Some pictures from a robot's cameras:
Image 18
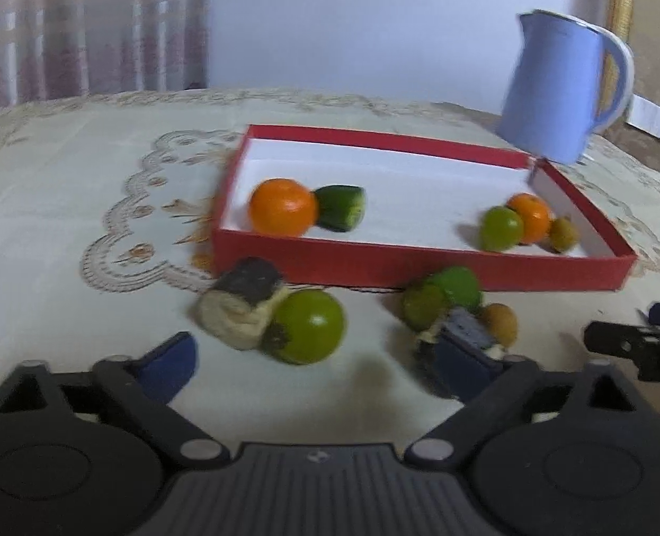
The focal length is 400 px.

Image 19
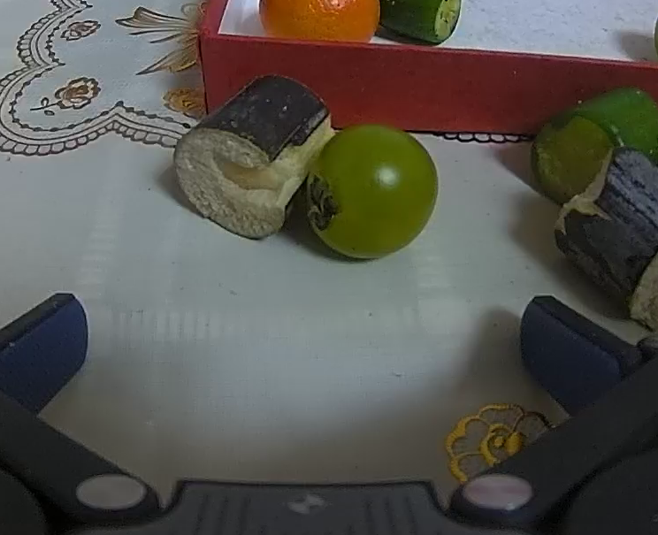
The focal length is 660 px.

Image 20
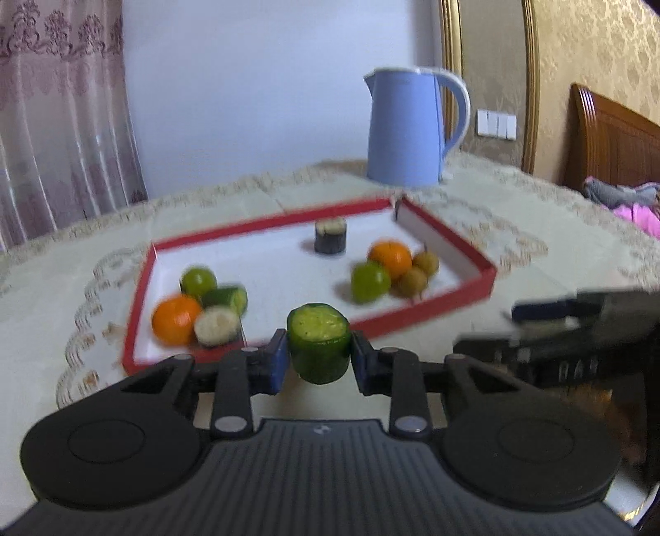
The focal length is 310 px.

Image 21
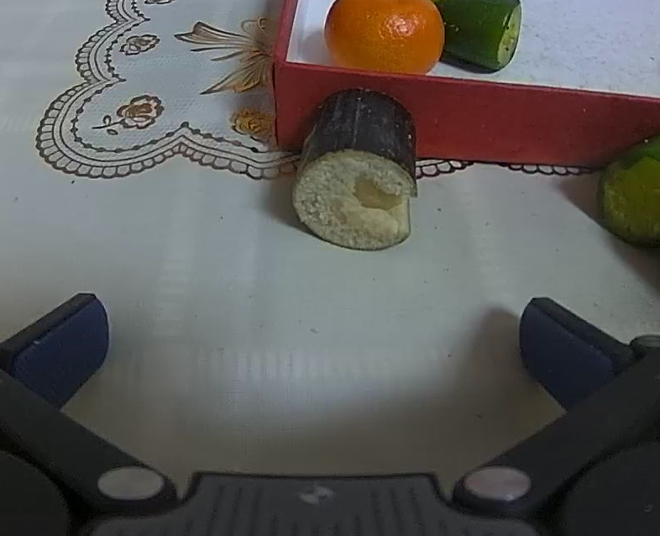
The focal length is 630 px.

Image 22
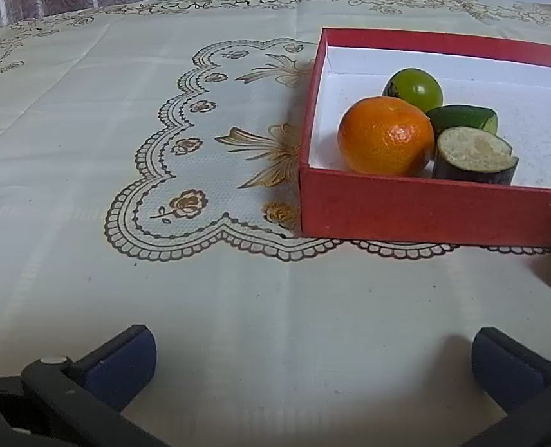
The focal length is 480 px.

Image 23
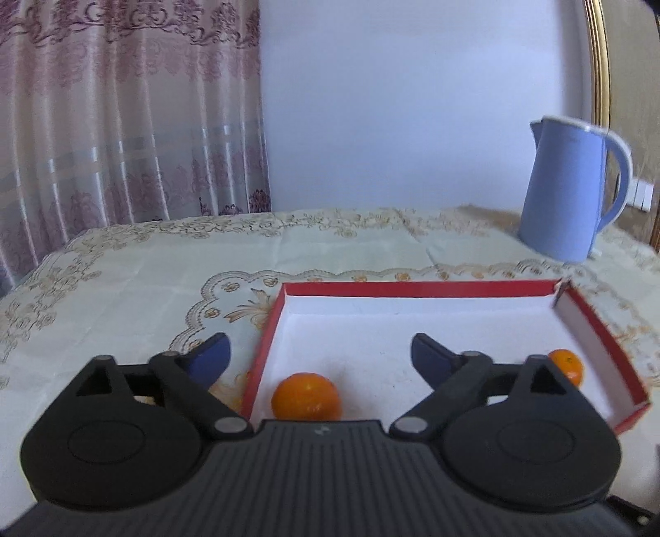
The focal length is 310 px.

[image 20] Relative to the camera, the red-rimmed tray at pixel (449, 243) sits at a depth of 30.5 cm.
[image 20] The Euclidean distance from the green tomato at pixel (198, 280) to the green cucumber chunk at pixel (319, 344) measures 16.1 cm.
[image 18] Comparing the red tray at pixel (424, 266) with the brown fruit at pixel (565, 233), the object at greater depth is the brown fruit.
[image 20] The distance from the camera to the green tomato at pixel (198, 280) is 24.7 cm.
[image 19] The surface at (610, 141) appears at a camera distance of 16.7 cm.
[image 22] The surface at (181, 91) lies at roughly 31.7 cm from the camera.
